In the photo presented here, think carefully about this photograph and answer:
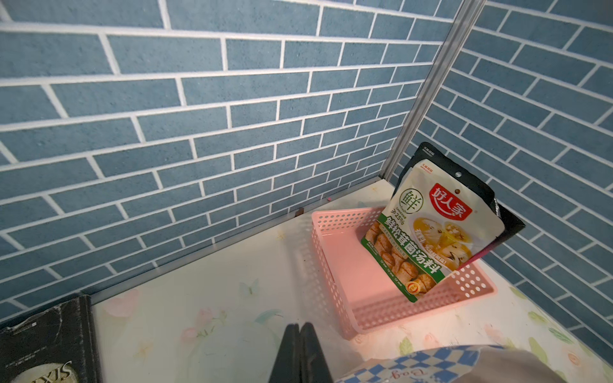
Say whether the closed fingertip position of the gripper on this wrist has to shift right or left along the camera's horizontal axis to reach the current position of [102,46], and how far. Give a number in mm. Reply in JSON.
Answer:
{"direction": "left", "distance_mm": 194}

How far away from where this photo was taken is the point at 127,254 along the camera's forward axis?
15.53 inches

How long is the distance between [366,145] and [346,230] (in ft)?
0.774

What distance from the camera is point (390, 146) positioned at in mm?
693

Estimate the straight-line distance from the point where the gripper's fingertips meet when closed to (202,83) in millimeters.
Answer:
305

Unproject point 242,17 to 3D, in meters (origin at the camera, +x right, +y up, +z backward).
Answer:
(-0.071, 0.215, -0.263)

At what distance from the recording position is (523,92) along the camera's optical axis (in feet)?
1.530

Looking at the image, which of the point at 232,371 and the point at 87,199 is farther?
the point at 232,371

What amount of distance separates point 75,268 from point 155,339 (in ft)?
0.563

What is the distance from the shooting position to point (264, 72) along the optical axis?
323 millimetres

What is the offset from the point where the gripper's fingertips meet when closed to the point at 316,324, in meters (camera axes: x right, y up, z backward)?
(0.034, -0.168, -0.326)

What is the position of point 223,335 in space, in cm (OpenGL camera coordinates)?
(-13.6, -22.0, -38.7)

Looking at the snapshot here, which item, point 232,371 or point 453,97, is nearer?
point 232,371

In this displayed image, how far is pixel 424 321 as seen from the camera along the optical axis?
1.517ft

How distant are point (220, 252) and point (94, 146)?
0.967 feet

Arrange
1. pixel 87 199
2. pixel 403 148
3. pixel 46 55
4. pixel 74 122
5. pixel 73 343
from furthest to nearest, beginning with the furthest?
pixel 403 148 > pixel 73 343 > pixel 87 199 > pixel 74 122 > pixel 46 55

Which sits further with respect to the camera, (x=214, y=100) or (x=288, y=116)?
(x=288, y=116)

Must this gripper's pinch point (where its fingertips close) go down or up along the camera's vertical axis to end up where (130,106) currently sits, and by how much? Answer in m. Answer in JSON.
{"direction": "up", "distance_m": 0.161}

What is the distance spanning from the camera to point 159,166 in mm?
322

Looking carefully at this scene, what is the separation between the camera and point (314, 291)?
1.523 feet

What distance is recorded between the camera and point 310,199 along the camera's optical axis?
2.062ft

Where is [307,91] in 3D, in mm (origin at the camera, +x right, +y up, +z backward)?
(15, 194, -391)

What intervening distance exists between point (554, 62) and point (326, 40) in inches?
18.28

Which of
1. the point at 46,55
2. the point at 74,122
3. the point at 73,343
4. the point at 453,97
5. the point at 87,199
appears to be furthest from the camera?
the point at 453,97

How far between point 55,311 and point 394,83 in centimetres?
79.0

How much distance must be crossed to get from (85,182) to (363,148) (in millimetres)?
584

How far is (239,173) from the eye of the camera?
42.0 cm
